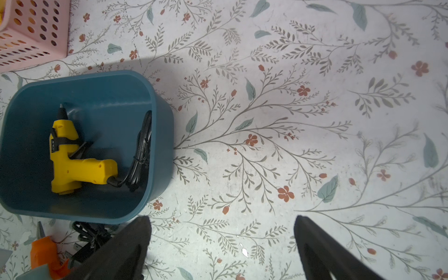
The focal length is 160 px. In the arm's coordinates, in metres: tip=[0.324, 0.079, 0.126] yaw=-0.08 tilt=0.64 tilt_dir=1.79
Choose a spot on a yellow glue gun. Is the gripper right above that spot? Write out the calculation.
Yellow glue gun: pixel (70, 155)
Spot straight below the gripper: (241, 191)
Offset right in the image ≈ -0.260 m
Offset up in the image ≈ 0.042 m
Image right, in the arm's axes = (cos(yaw), sin(yaw)) = (cos(-0.08), sin(-0.08)) = (0.997, -0.080)
Image up, in the arm's axes = (-sin(yaw), cos(yaw)) = (0.080, 0.997)
Move = offset right * image right + offset up * image up = -0.260 * (0.997, -0.080) + 0.042 * (0.080, 0.997) = (-0.256, 0.063) m
New position = tip + move = (0.324, 0.079) + (-0.256, 0.063) = (0.068, 0.142) m
Length of the move = sqrt((-0.256)^2 + 0.063^2) = 0.264 m
Lined up (within 0.02 m)? 0.264 >= 0.02, so no
